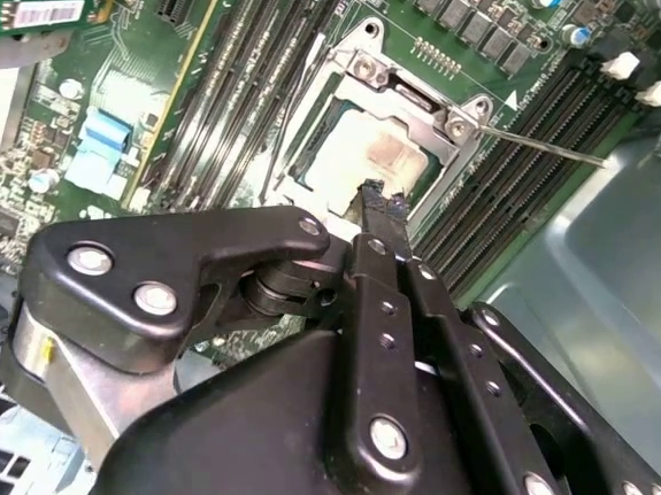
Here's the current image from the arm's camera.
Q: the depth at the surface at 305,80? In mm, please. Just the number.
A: 184
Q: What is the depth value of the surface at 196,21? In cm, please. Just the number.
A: 17.5
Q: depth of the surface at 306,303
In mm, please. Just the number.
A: 113
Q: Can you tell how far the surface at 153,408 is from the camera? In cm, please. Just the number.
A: 6.8
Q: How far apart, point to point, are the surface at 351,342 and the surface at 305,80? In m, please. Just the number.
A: 0.135
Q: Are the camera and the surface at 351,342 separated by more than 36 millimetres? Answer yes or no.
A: yes
